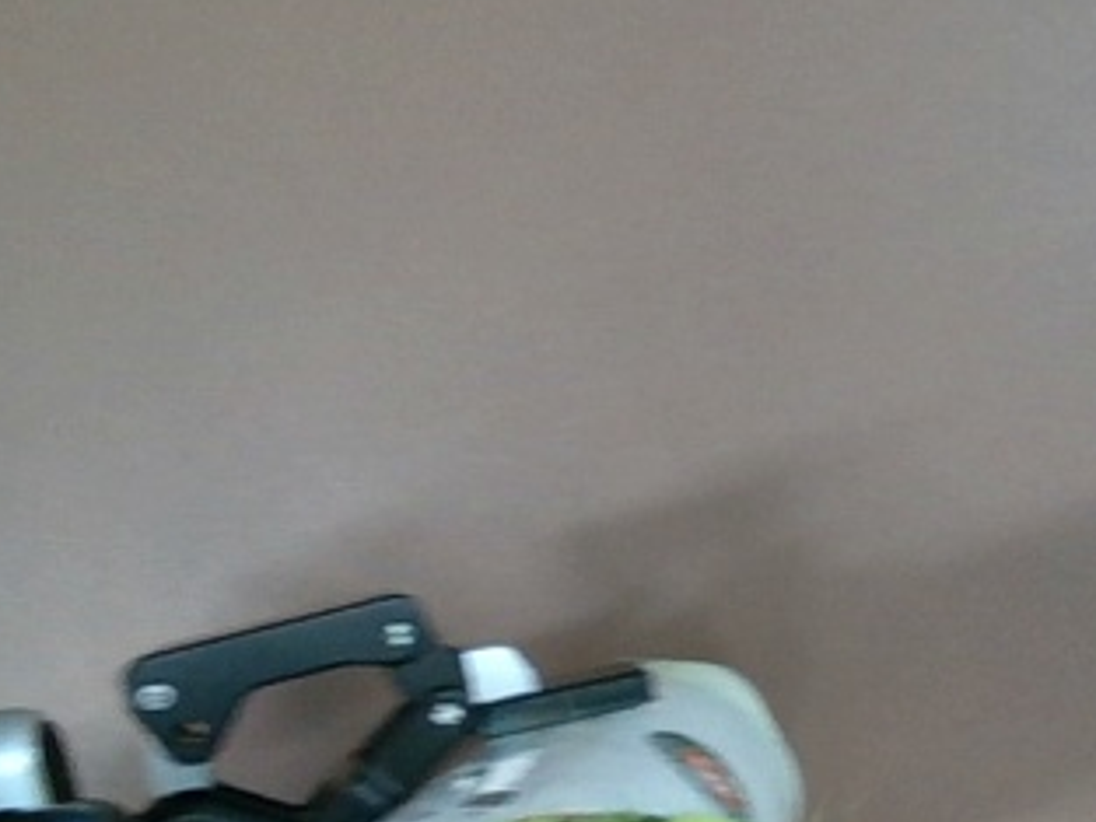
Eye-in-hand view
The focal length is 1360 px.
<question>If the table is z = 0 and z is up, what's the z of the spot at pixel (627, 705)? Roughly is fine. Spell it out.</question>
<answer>Nine centimetres</answer>
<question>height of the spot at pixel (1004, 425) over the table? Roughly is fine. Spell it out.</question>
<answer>Zero centimetres</answer>
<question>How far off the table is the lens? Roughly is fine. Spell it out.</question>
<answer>Thirty-nine centimetres</answer>
